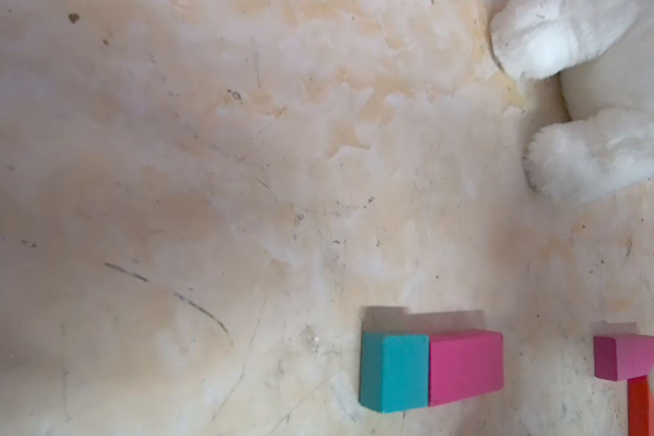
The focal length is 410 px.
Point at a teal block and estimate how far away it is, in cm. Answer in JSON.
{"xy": [393, 369], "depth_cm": 17.5}
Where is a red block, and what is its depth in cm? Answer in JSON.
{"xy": [642, 405], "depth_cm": 33.8}
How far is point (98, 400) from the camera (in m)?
0.125
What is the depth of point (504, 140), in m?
0.263
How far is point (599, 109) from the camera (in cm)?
26.7
